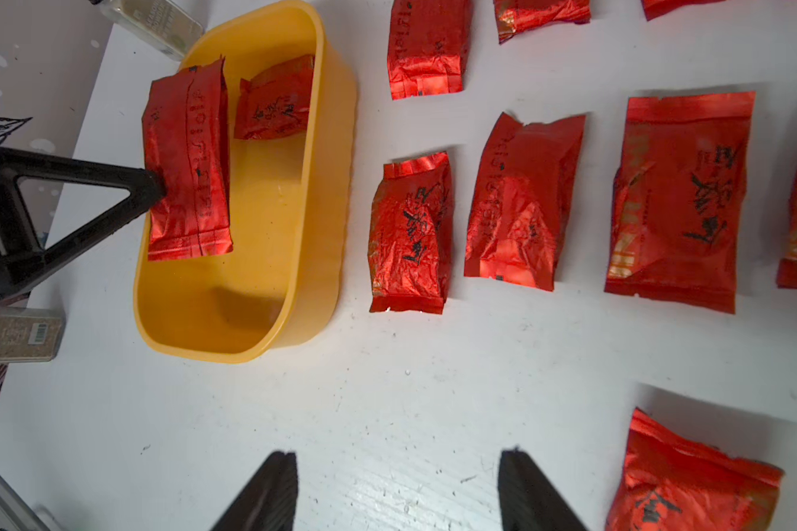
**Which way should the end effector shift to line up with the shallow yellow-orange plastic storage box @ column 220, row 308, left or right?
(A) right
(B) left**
B

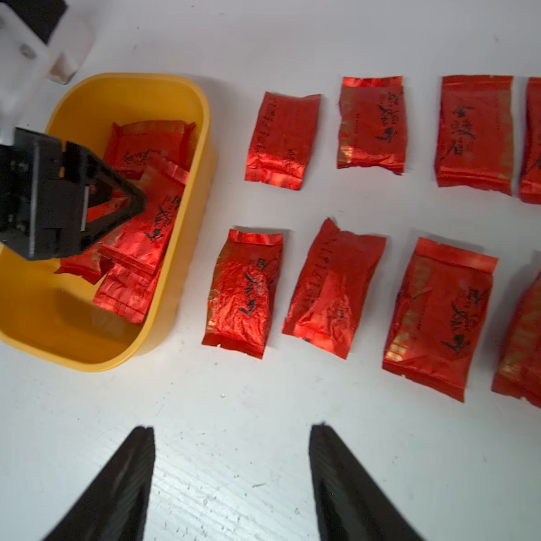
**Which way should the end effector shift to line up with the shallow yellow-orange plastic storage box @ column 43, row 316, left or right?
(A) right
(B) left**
B

